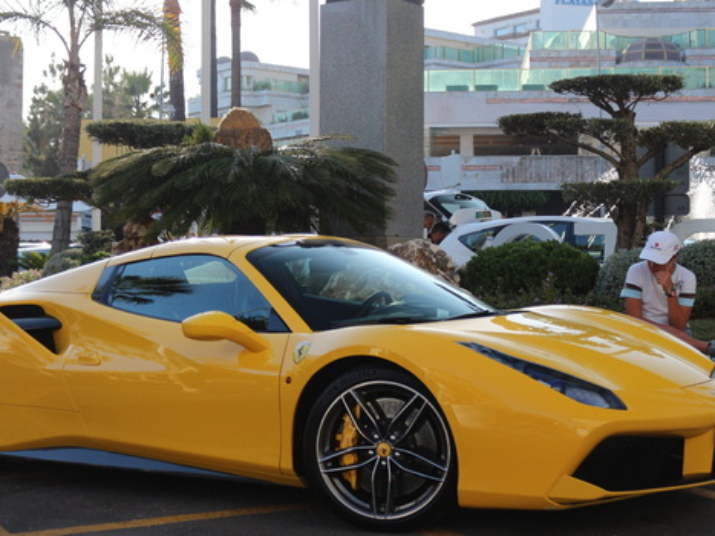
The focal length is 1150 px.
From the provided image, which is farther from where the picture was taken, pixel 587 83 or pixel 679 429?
pixel 587 83

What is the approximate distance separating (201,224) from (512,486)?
593cm

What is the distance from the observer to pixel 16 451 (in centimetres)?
600

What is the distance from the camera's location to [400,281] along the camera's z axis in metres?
5.81

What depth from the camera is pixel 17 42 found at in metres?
19.2

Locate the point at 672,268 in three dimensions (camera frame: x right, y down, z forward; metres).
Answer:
(2.01, 0.00, 7.40)

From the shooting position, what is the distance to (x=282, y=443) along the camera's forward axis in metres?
5.09

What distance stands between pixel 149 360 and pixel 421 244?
226 inches

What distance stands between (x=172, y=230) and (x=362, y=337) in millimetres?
5386

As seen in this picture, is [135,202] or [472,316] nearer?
[472,316]

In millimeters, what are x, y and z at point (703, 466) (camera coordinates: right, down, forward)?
(1406, 806, 4745)

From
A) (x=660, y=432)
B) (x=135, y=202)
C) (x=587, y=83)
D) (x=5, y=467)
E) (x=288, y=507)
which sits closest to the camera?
(x=660, y=432)

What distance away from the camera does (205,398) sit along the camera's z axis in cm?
529

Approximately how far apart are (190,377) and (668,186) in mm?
7625

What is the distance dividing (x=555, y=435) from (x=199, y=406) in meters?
1.71

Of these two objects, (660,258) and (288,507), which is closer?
(288,507)

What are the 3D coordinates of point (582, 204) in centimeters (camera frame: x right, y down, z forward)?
(253, -72, 1302)

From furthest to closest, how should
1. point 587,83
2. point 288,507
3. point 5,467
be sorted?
1. point 587,83
2. point 5,467
3. point 288,507

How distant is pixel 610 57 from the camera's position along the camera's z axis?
5211 centimetres

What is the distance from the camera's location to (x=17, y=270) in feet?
61.2

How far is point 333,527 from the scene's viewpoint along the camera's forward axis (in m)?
5.02

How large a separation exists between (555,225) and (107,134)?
20.8ft

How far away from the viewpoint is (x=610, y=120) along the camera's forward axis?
39.9 feet
